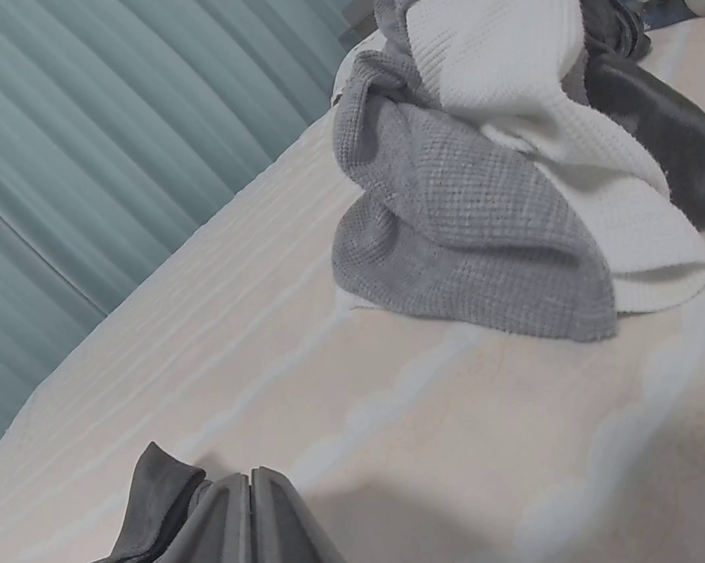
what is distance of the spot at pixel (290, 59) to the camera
1209 mm

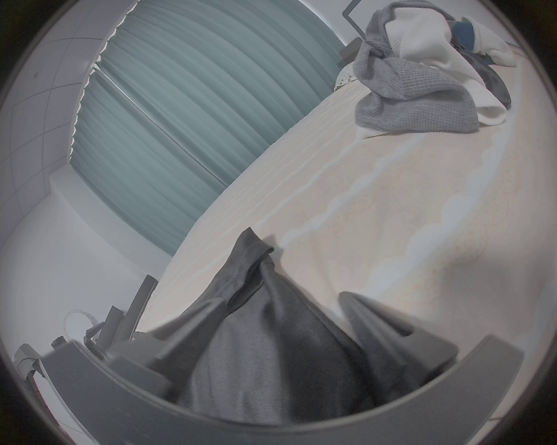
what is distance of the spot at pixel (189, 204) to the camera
1600 mm

